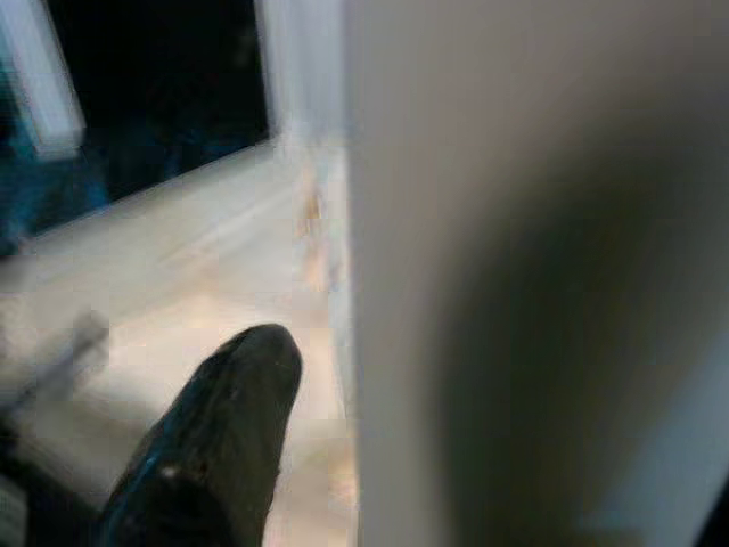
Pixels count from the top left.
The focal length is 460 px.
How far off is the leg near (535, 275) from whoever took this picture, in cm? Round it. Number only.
6
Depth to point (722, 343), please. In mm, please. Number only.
66
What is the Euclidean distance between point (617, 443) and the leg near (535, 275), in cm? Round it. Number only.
3
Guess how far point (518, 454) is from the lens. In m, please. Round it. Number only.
0.07
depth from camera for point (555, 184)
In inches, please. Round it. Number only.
2
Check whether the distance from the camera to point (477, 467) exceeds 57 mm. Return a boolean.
true
